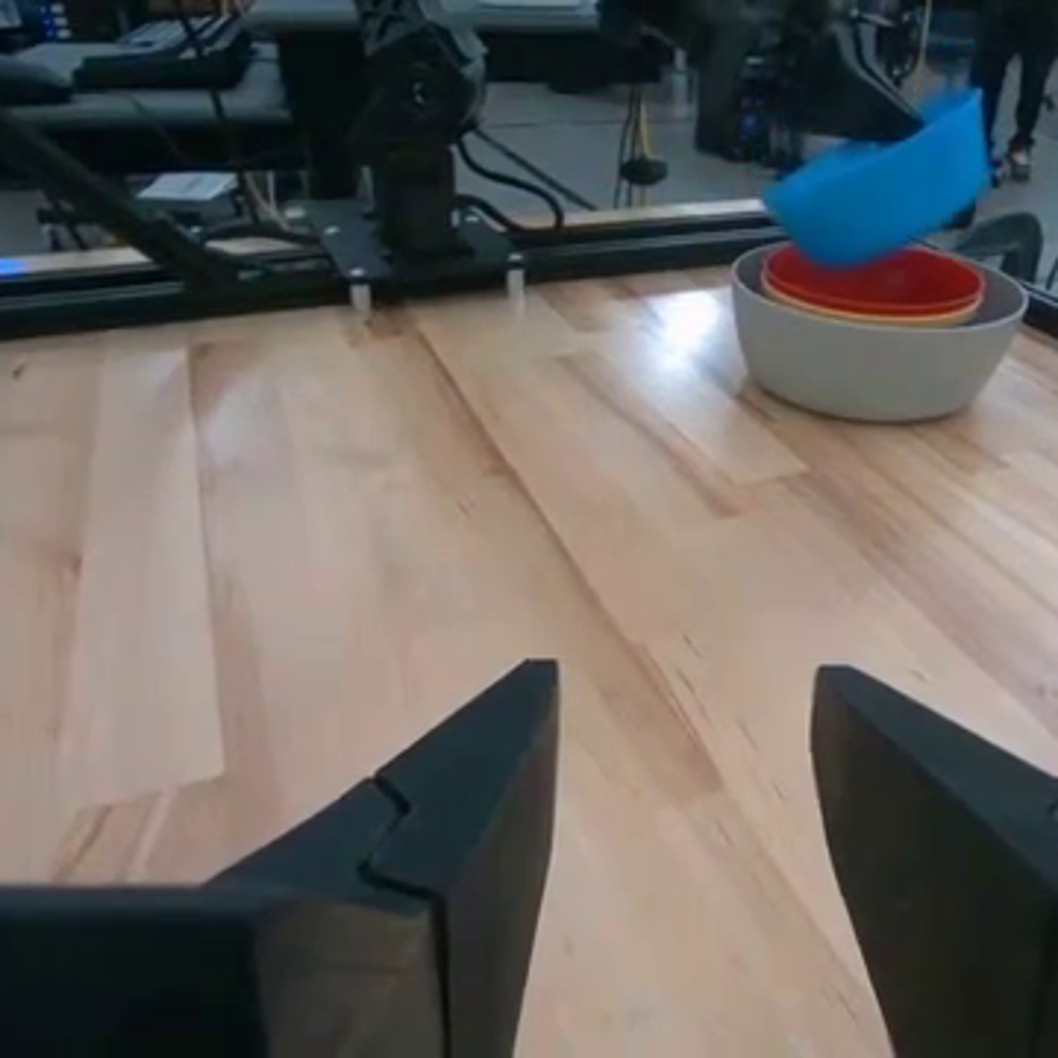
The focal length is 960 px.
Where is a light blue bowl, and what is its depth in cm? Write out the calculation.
Position in the image: (874, 192)
Opposite edges: (789, 236), (984, 141)
Apparent span = sqrt((984 - 789)**2 + (236 - 141)**2) = 217 px
Real span ~ 10.4 cm
Distance = focal length * real span / apparent span = 960 * 10.4 / 217 = 46.0 cm
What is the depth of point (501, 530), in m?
0.409
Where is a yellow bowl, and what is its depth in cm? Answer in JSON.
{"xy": [953, 318], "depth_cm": 49.4}
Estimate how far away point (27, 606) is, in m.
0.356
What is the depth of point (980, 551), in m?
0.406
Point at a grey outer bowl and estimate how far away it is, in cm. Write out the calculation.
Position in the image: (874, 371)
Opposite edges: (740, 328), (1007, 348)
Apparent span = sqrt((1007 - 740)**2 + (348 - 328)**2) = 268 px
Real span ~ 13.8 cm
Distance = focal length * real span / apparent span = 960 * 13.8 / 268 = 49.4 cm
